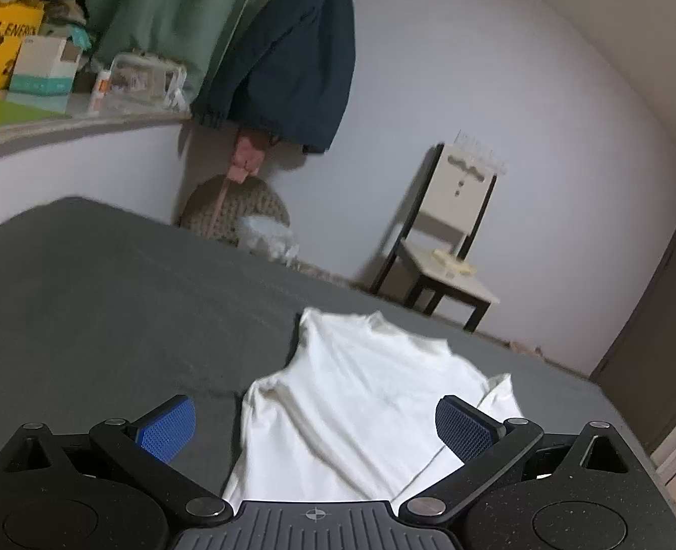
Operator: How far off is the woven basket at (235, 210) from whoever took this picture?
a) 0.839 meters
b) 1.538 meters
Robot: b
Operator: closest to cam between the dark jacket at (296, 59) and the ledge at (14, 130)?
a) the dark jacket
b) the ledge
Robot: b
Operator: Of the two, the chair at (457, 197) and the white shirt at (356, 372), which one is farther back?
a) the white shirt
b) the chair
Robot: b
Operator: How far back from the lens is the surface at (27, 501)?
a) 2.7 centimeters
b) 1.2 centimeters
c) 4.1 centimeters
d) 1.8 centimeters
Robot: c
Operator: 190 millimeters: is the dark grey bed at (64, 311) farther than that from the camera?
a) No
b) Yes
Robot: b
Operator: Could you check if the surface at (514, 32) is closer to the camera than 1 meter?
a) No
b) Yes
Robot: a
